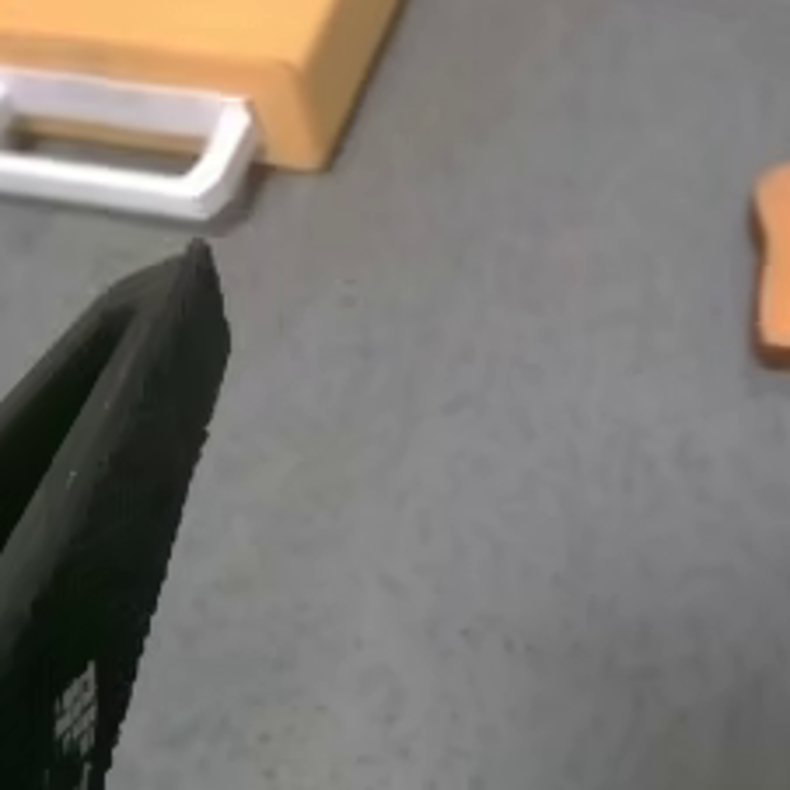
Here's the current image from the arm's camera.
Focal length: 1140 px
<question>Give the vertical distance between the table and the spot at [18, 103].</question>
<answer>0.035m</answer>
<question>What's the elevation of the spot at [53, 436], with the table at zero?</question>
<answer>0.349m</answer>
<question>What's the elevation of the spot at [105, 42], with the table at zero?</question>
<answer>0.077m</answer>
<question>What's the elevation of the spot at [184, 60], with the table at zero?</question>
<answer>0.072m</answer>
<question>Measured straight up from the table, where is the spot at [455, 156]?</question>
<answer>0.000m</answer>
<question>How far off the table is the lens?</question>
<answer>0.427m</answer>
